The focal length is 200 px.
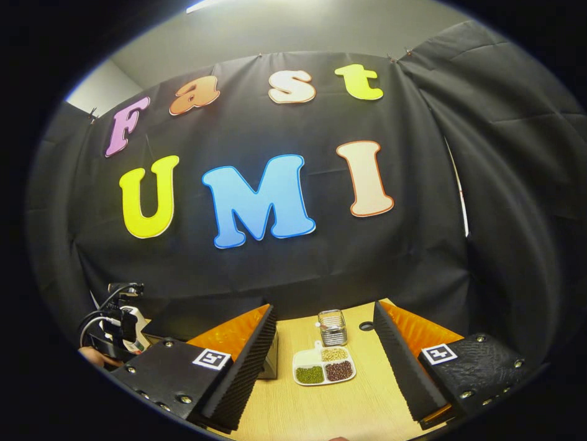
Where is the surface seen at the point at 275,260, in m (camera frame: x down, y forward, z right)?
(0.147, 0.640, -0.061)

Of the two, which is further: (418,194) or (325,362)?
(418,194)

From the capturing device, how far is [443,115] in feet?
1.771

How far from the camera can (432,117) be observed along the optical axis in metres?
0.581

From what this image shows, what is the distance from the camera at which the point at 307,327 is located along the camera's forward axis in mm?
605

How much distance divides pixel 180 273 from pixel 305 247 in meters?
0.478

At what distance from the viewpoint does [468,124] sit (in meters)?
0.441

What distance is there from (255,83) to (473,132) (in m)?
0.877

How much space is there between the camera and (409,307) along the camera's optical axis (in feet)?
2.094

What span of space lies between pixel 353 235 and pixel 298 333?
431 mm

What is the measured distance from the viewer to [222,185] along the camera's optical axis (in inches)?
23.99

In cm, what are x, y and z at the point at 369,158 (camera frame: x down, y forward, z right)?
(-24.7, 62.7, 25.9)

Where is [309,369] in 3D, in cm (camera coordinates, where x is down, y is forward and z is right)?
(45.3, 39.1, 2.4)

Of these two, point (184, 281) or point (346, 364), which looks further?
point (184, 281)

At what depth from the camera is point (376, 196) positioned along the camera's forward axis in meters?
0.633

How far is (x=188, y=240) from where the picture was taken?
62.2cm

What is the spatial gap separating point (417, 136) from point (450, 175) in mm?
218

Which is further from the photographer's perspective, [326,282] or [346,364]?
[326,282]

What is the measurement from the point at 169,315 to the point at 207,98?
0.990m

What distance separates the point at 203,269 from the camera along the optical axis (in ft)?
2.069

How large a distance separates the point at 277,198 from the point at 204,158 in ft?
0.997
